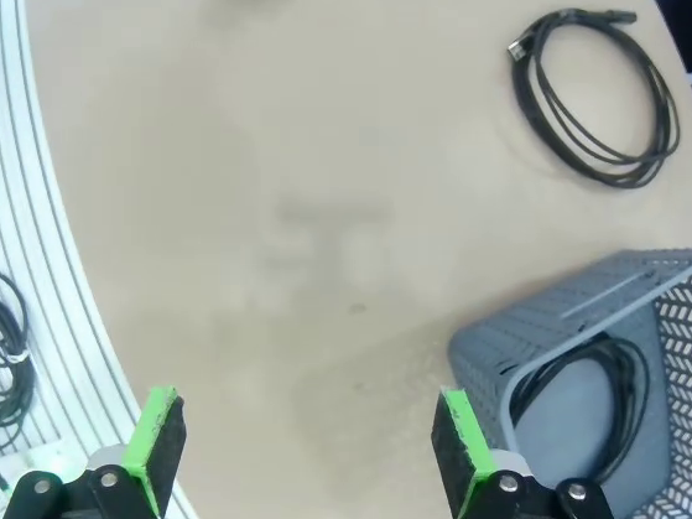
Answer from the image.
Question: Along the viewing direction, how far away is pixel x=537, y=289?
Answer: approximately 33.8 centimeters

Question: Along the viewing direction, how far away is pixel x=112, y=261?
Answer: approximately 31.1 centimeters

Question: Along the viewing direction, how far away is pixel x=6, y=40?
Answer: approximately 41.6 centimeters

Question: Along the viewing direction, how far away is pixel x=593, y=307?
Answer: approximately 24.4 centimeters

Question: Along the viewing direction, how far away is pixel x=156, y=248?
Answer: approximately 31.3 centimeters

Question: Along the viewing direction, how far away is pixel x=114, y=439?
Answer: approximately 45.6 centimeters

